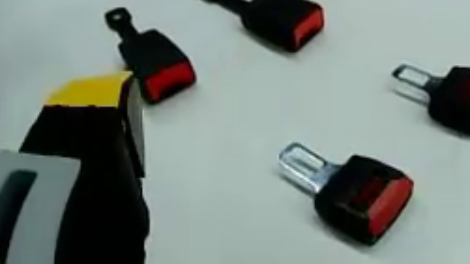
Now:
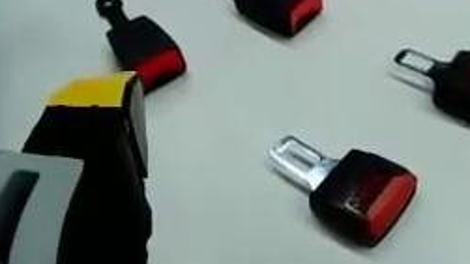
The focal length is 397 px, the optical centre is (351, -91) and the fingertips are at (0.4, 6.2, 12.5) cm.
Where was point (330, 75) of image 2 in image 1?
[332, 88]
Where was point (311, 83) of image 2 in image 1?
[314, 95]
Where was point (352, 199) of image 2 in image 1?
[353, 200]
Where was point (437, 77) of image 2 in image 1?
[432, 91]
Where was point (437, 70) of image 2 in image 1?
[432, 84]
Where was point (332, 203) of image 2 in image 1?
[335, 204]
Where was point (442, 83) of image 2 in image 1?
[437, 96]
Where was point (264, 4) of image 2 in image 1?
[269, 20]
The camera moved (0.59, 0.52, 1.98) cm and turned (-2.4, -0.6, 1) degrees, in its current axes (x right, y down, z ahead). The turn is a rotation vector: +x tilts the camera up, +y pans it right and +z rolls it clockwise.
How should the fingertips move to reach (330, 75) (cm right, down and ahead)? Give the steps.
Match in image 1: (332, 88)
Lens distortion: too large to triangulate
Depth: about 29.4 cm
Right of the camera: about -1.7 cm
Down from the camera: about 13.2 cm
From the fingertips = (right, down, depth) - fingertips = (-1.7, 13.2, 29.4) - (0.4, 6.2, 12.5) = (-2.1, 7.0, 16.9) cm
Between the fingers? no
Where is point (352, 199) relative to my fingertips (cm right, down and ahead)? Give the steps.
Match in image 1: (353, 200)
Lens distortion: too large to triangulate
Depth: about 16.7 cm
Right of the camera: about 0.1 cm
Down from the camera: about 15.2 cm
From the fingertips = (right, down, depth) - fingertips = (0.1, 15.2, 16.7) - (0.4, 6.2, 12.5) = (-0.3, 9.0, 4.2) cm
Between the fingers? no
